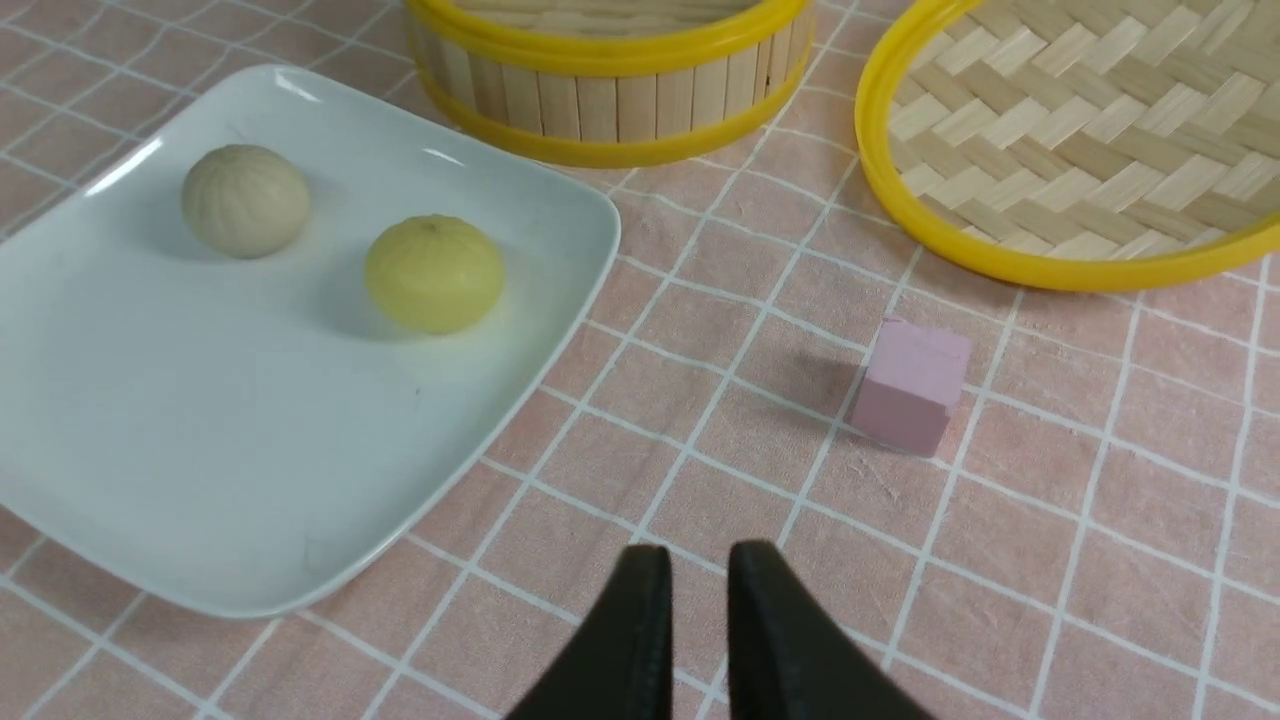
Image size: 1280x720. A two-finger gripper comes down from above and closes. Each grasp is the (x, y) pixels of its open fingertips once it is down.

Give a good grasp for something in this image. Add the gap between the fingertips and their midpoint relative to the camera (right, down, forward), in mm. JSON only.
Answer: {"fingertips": [[331, 319], [544, 270]], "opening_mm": 90, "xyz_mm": [-92, -34, 381]}

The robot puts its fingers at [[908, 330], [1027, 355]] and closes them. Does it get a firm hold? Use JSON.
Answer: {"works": false, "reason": "misses"}

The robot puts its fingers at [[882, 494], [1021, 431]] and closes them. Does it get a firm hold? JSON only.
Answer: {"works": false, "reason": "slips"}

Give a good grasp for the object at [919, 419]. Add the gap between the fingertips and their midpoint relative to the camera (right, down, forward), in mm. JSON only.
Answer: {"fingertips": [[836, 376], [974, 422]], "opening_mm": 56, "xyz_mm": [97, 9, 361]}

